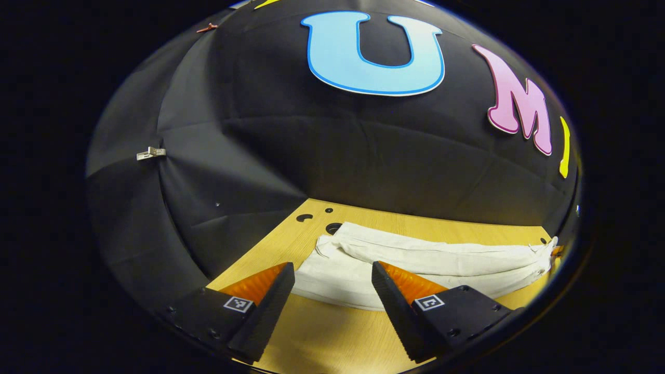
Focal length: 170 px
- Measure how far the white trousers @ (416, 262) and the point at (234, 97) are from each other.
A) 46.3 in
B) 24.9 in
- B) 24.9 in
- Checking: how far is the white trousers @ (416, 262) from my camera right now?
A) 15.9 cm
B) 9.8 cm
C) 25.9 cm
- C) 25.9 cm
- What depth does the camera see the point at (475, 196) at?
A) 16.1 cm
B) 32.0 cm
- B) 32.0 cm
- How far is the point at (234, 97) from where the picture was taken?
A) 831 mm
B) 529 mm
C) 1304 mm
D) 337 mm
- D) 337 mm
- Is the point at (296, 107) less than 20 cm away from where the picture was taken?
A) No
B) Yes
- A) No
